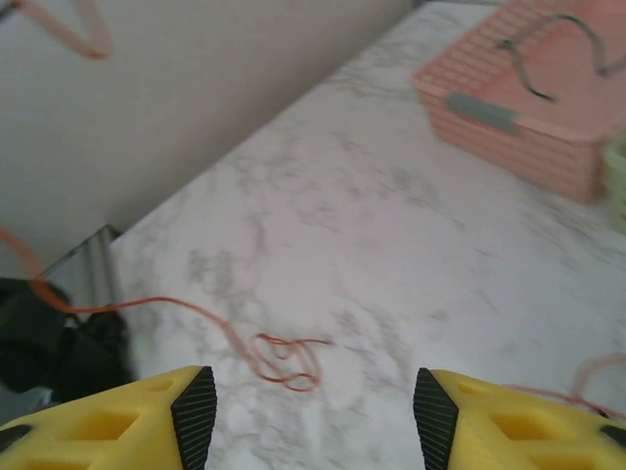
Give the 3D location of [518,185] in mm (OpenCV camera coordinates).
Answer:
(197, -50, 368)

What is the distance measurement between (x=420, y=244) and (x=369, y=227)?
62mm

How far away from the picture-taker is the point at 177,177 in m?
0.689

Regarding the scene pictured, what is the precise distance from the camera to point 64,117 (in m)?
0.560

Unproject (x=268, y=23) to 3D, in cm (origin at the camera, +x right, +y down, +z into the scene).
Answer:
(-7.4, -35.6, 63.8)

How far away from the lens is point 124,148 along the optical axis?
24.50 inches

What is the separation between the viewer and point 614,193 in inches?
10.82

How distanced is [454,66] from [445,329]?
0.295 meters

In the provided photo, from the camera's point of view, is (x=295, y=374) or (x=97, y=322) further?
(x=97, y=322)

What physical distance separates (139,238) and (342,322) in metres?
0.394

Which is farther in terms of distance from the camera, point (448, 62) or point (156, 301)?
point (156, 301)

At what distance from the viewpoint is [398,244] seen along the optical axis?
38.6cm

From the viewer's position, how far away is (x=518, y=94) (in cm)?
44.0

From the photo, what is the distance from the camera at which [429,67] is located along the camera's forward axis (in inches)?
16.33

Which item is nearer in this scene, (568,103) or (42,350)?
(42,350)

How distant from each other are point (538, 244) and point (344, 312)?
0.177 meters

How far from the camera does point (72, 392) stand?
382 mm

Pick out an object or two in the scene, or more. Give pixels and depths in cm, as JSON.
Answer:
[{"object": "red-orange curl", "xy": [286, 360], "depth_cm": 35.7}]
